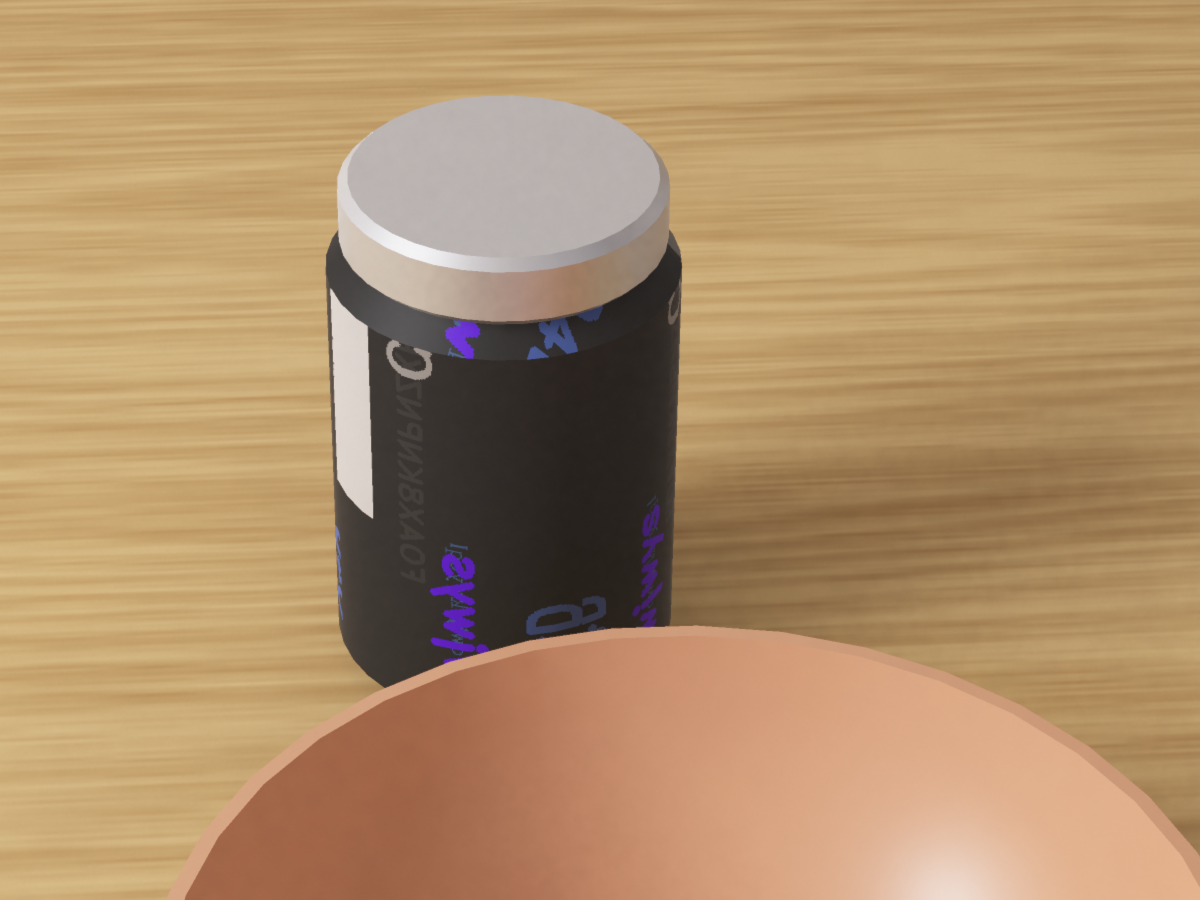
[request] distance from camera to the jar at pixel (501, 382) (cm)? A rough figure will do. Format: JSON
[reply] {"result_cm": 66}
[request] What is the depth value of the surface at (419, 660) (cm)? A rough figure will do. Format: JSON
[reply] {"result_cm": 71}
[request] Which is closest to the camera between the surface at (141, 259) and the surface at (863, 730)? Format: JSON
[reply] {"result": "surface at (863, 730)"}
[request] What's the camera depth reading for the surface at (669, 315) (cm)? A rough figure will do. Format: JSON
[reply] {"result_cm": 68}
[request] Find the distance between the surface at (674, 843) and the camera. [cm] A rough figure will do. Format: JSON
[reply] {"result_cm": 66}
